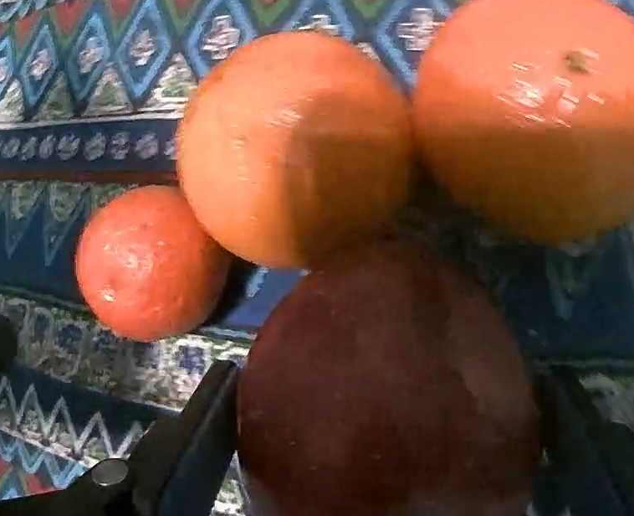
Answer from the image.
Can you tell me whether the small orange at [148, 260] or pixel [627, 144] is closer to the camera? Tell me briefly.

Pixel [627, 144] is nearer.

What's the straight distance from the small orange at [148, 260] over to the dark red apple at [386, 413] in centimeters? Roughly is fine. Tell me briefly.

Estimated: 8 centimeters.

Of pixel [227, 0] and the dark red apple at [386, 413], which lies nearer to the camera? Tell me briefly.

Closer: the dark red apple at [386, 413]

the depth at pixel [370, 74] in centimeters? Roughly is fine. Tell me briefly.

12 centimeters.

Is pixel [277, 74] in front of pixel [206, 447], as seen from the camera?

nope

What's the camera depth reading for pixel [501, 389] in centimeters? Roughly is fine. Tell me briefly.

Around 9 centimeters.

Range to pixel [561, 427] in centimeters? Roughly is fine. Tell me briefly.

It's roughly 9 centimeters from the lens.

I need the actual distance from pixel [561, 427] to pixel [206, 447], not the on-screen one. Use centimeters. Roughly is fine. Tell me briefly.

Roughly 7 centimeters.

